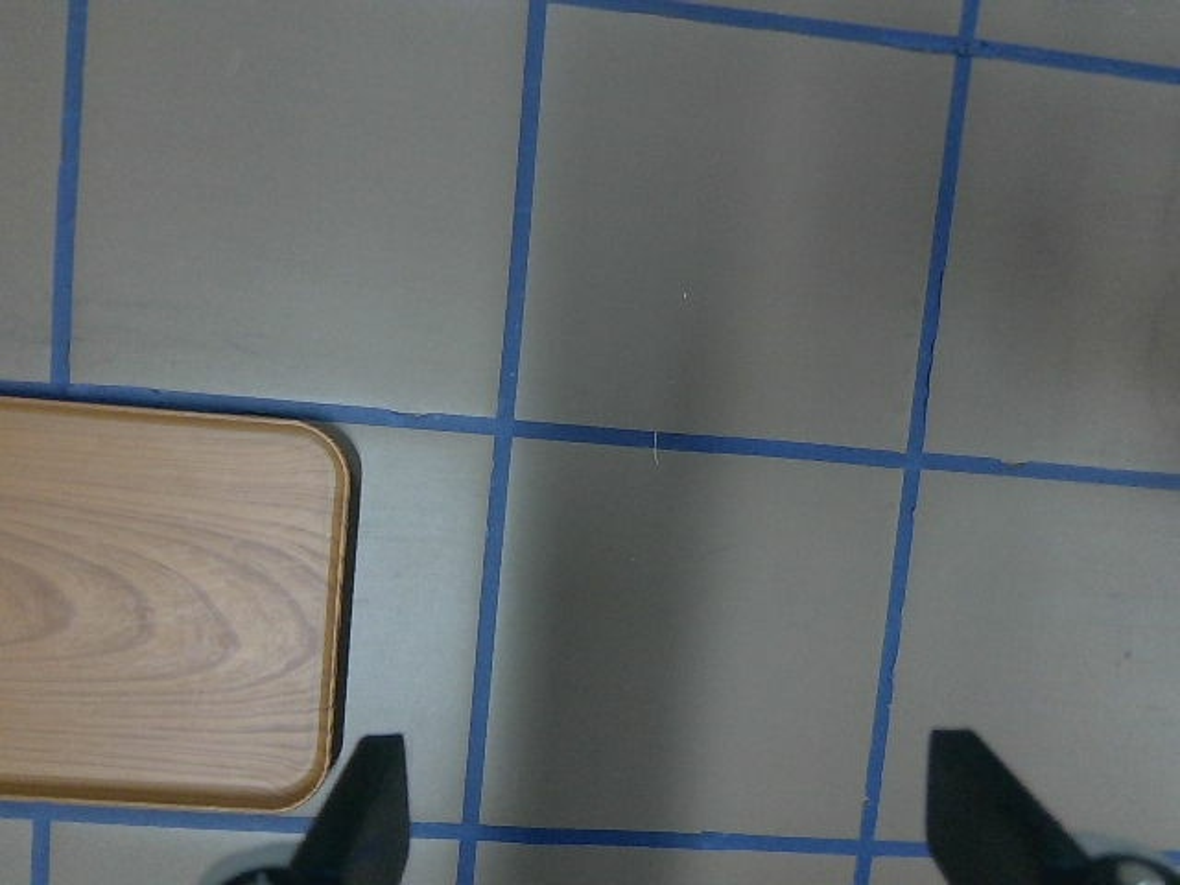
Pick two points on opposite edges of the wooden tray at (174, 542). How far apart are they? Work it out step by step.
Real span ≈ 22.3 cm
Edges: (158, 803), (177, 414)
Span in the image = √((177 - 158)² + (803 - 414)²) = 389 px
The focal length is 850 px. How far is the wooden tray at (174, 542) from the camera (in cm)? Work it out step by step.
Distance = focal length × real span / span in the image = 850 × 22.3 / 389 = 48.7 cm
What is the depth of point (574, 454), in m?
0.490
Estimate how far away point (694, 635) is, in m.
0.503
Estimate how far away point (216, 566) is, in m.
0.477
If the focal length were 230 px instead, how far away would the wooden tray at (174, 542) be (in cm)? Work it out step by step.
Distance = focal length × real span / span in the image = 230 × 22.3 / 389 = 13.2 cm
